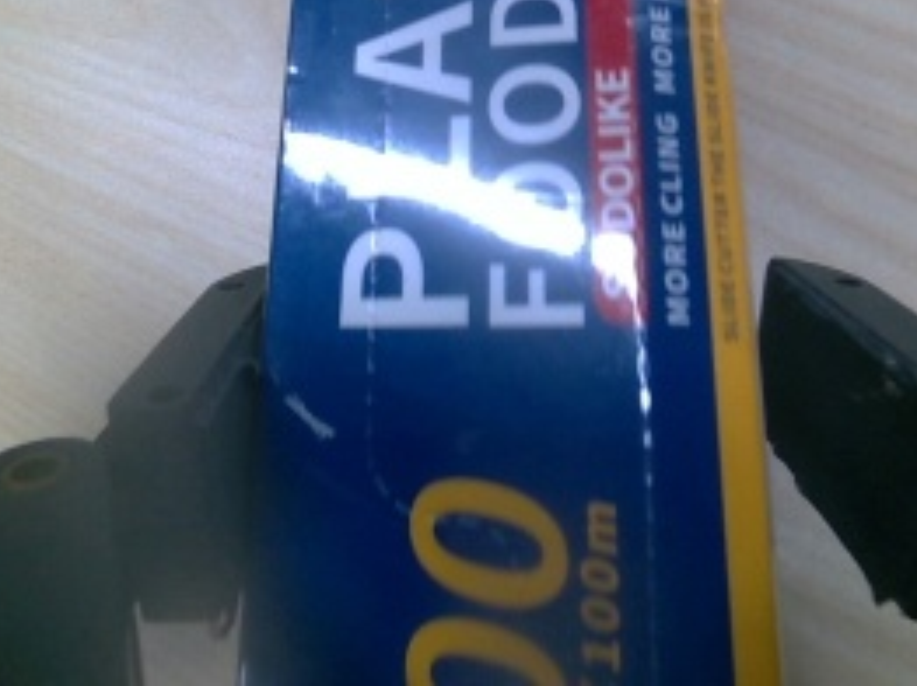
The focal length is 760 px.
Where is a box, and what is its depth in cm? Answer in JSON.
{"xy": [509, 498], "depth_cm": 6.2}
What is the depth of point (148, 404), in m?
0.06
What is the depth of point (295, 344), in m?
0.07
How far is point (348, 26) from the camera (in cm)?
7.8
